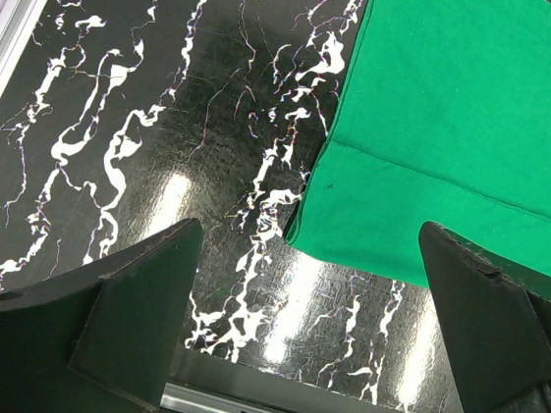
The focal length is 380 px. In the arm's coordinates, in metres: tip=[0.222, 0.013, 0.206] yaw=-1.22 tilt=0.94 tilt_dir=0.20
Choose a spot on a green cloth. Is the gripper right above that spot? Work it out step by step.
Green cloth: pixel (481, 124)
Going straight down, the gripper lands at: (268, 214)
Gap right in the picture ≈ 0.212 m
Gap up in the picture ≈ 0.092 m
Picture right, in the arm's axes = (cos(yaw), sin(yaw)) = (cos(-1.22), sin(-1.22)) = (0.344, -0.939)
Picture up, in the arm's axes = (-sin(yaw), cos(yaw)) = (0.939, 0.344)
Move = gap right * picture right + gap up * picture up = 0.212 * (0.344, -0.939) + 0.092 * (0.939, 0.344) = (0.159, -0.167) m
Goal = tip + move = (0.222, 0.013) + (0.159, -0.167) = (0.381, -0.154) m
Length of the move = sqrt(0.159^2 + (-0.167)^2) = 0.231 m
Lined up (within 0.02 m)? 0.231 >= 0.02, so no
